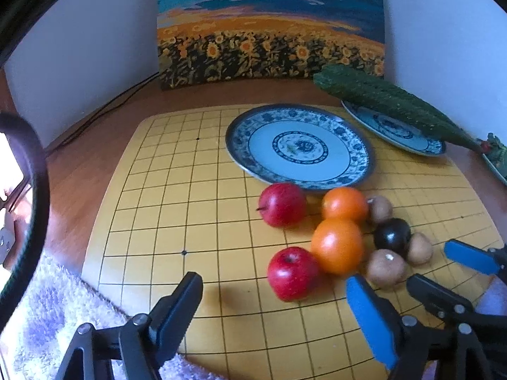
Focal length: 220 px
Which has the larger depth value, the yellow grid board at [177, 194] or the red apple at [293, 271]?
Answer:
The yellow grid board is the farther one.
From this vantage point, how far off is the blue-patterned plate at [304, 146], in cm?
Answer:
20.8 centimetres or so.
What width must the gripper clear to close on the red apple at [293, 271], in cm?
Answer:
roughly 2.7 centimetres
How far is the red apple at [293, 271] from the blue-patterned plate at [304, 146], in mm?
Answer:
Estimated: 144 millimetres.
